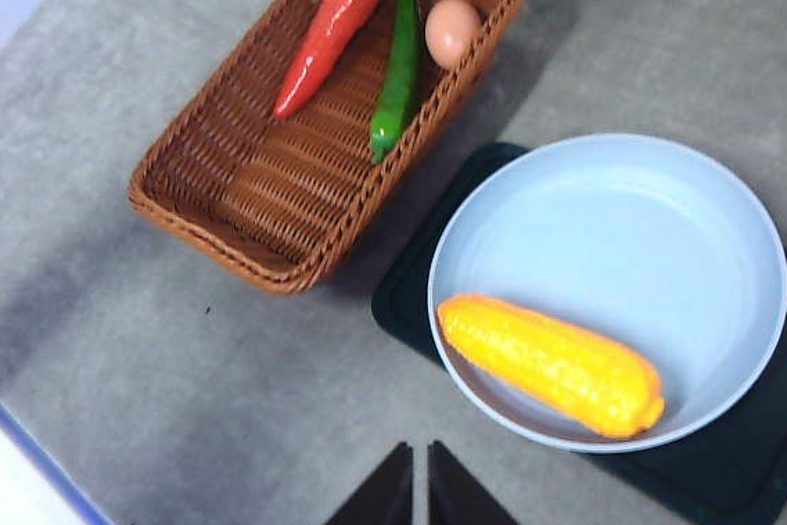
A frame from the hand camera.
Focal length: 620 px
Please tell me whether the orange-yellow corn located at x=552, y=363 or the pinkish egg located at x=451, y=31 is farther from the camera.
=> the pinkish egg
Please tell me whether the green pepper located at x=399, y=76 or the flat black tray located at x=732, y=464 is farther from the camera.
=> the green pepper
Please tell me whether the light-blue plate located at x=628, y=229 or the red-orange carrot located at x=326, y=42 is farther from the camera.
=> the red-orange carrot
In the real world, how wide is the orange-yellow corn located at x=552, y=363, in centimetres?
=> 4.5 centimetres
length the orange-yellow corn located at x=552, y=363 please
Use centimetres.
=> 13.7 centimetres
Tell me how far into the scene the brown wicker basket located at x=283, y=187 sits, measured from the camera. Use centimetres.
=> 48.5 centimetres
